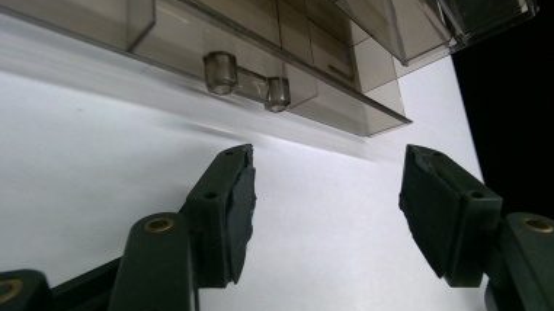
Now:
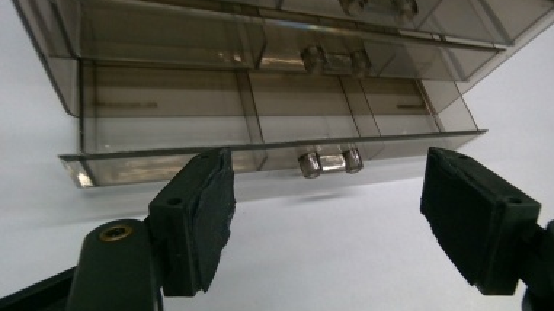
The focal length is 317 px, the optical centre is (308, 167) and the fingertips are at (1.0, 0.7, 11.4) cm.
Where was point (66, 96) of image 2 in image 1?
out of view
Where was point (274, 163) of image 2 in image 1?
[158, 54]
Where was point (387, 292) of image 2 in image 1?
[276, 283]
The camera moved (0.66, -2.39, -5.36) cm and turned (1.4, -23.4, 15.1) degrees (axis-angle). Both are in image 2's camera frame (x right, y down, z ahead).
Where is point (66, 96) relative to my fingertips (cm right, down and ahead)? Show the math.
Same point in image 1: out of view, so can't triangulate
Estimated depth ≈ 13.2 cm
Right of the camera = (x - centre x) * depth / focal length = (66 - 308) * 13.2 / 317 = -10.1 cm
Down from the camera = (y - centre y) * depth / focal length = (96 - 167) * 13.2 / 317 = -3.0 cm
Offset = (right, down, depth) - fingertips = (-10.1, -3.0, 13.2) - (1.0, 0.7, 11.4) = (-11.1, -3.7, 1.8) cm
Between the fingers? no
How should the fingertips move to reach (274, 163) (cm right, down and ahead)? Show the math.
Same point in image 1: (158, 54)
Lens distortion: small
Without the rotation = (158, 54) rotated by (-1.4, 23.4, -15.1) degrees = (277, 96)
Parallax in y = 96 - 163 = -67 px
Pixels from centre = 96 - 167 = -71 px
Depth = (focal length * move down - pixels from centre * move ahead) / parallax = (317 * (-2.39) - (-71) * (-5.36)) / (-67) = (-757.63 - 380.56) / (-67) = -1138.19 / (-67) = 17.0 cm
Right of the camera = (x - centre x) * depth / focal length = (274 - 308) * 17.0 / 317 = -1.8 cm
Down from the camera = (y - centre y) * depth / focal length = (163 - 167) * 17.0 / 317 = -0.2 cm
Offset = (right, down, depth) - fingertips = (-1.8, -0.2, 17.0) - (1.0, 0.7, 11.4) = (-2.8, -0.9, 5.6) cm
Between the fingers? no
